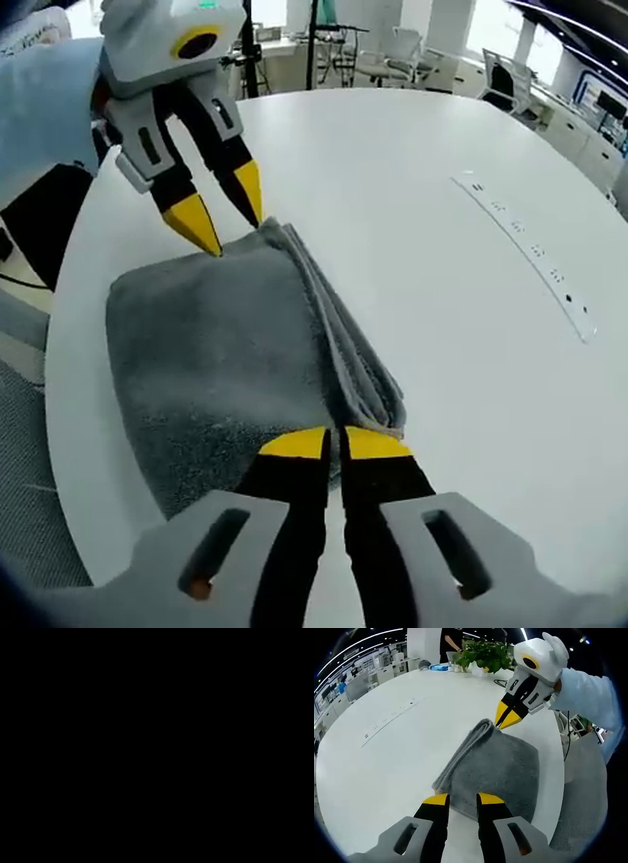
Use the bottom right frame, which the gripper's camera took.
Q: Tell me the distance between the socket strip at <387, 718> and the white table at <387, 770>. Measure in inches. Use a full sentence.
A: A straight line from the socket strip at <387, 718> to the white table at <387, 770> would be 7.7 inches long.
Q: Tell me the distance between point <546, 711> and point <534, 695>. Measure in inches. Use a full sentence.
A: A straight line from point <546, 711> to point <534, 695> would be 19.4 inches long.
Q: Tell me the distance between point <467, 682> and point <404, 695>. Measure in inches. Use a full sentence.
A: A straight line from point <467, 682> to point <404, 695> would be 13.3 inches long.
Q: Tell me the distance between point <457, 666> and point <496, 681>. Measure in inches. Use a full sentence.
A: A straight line from point <457, 666> to point <496, 681> would be 11.6 inches long.
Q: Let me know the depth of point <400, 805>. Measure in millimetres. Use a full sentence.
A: Looking through the camera, point <400, 805> is about 138 millimetres away.
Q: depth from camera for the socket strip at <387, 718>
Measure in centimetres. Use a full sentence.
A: From the viewpoint of this photo, the socket strip at <387, 718> is 26.3 centimetres away.
